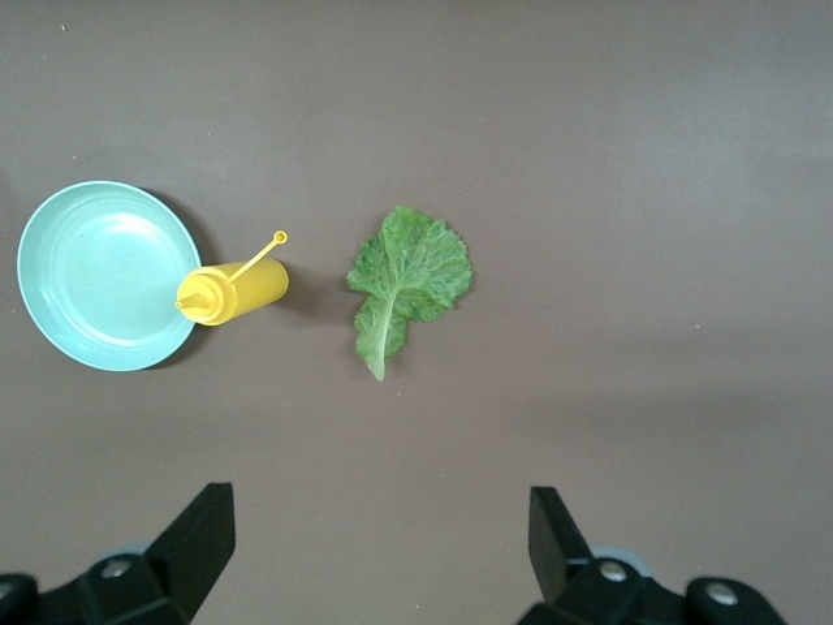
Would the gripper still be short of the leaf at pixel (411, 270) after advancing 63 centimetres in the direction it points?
no
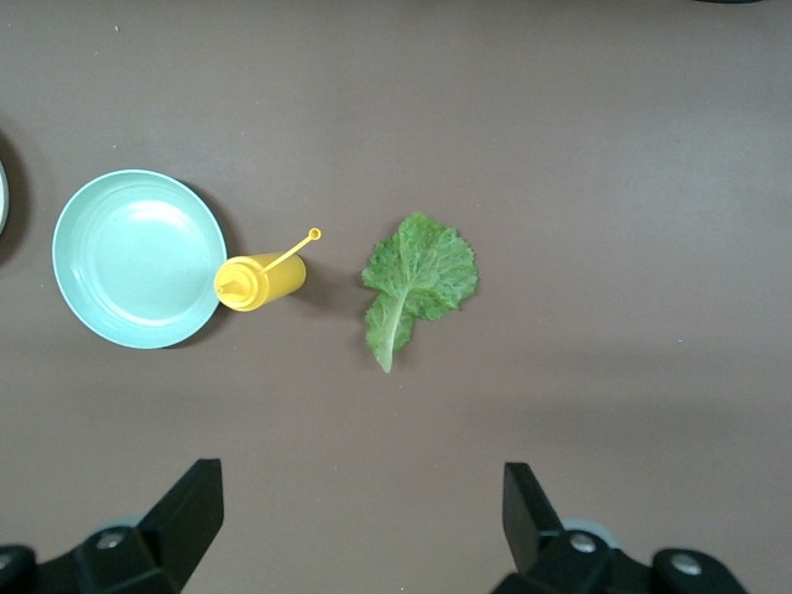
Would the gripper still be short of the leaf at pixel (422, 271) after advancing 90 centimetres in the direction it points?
no
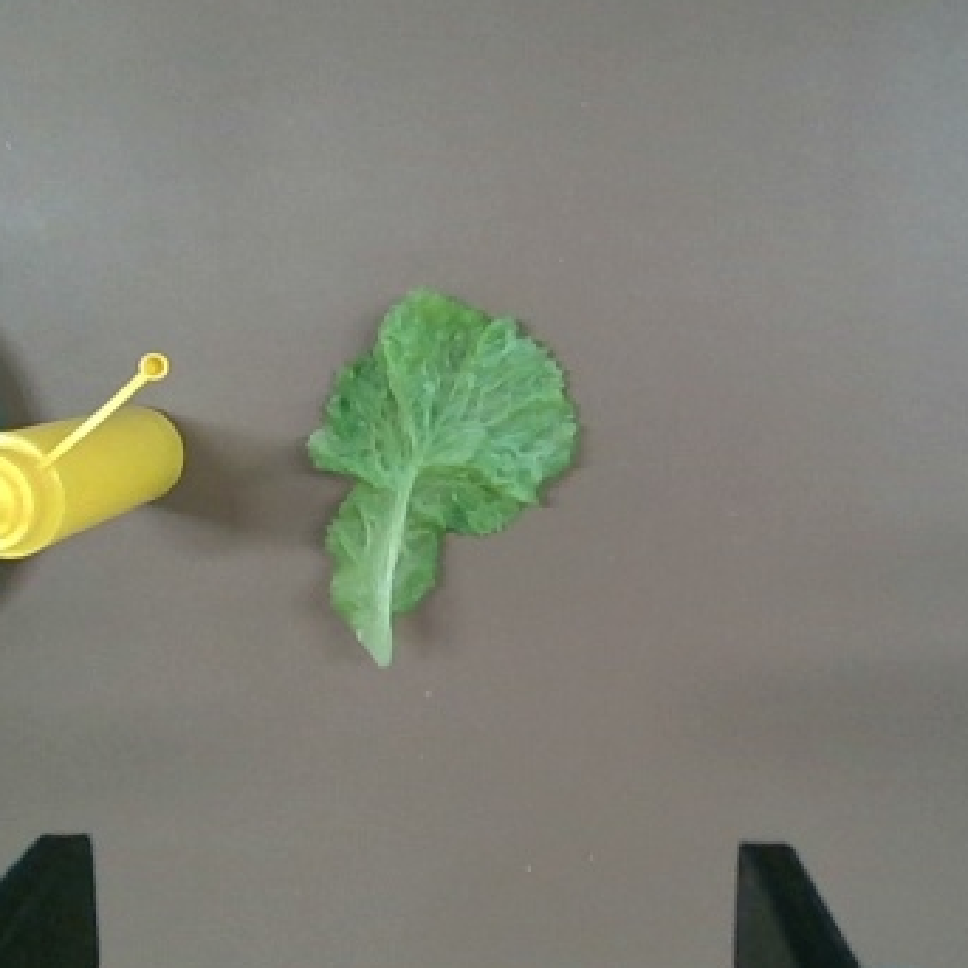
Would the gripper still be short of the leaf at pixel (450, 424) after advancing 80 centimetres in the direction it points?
no
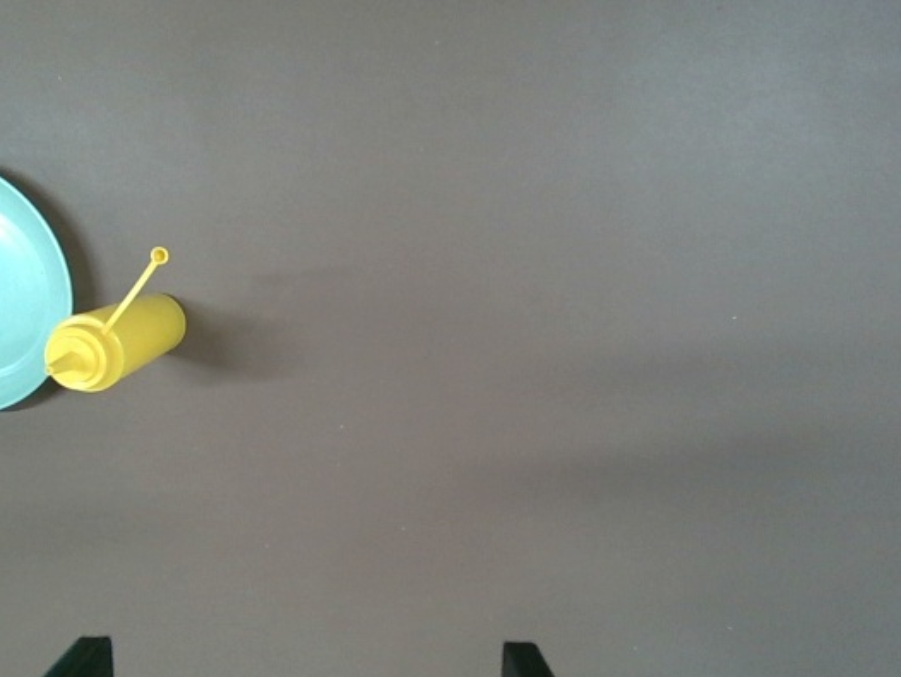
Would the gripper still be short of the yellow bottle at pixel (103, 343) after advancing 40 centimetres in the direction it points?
no
